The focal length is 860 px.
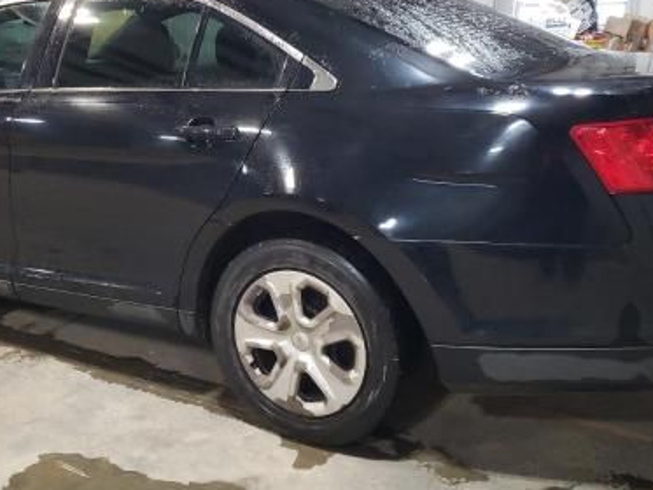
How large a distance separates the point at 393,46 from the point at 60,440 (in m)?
1.67

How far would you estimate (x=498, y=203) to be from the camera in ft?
7.71

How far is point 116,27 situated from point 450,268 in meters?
1.52

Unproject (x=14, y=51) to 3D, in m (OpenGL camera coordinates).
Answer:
(-1.22, 0.76, -3.27)

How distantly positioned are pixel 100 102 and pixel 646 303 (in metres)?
1.87

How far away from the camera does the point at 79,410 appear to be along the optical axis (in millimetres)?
3040

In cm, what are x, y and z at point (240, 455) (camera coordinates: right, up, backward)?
(-27, -66, -275)

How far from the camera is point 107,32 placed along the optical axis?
3065 mm

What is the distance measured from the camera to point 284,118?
8.54ft

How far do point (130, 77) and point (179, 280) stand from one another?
0.74m

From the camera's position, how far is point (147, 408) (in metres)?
3.07

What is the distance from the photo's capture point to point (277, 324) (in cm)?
275

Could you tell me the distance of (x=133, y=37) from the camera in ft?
9.88

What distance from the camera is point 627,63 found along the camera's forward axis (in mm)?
2764

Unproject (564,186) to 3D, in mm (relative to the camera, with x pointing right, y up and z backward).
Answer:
(616, 155, -2297)

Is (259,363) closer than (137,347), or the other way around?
(259,363)

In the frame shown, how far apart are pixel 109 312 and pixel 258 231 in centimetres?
73

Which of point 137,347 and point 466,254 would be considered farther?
point 137,347

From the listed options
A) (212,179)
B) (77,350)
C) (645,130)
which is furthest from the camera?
(77,350)

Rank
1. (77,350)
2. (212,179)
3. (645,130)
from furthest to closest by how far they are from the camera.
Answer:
(77,350)
(212,179)
(645,130)

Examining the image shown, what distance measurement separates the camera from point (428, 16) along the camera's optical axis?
9.41 ft

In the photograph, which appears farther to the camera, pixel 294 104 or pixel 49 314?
pixel 49 314

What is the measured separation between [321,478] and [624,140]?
1.30 meters
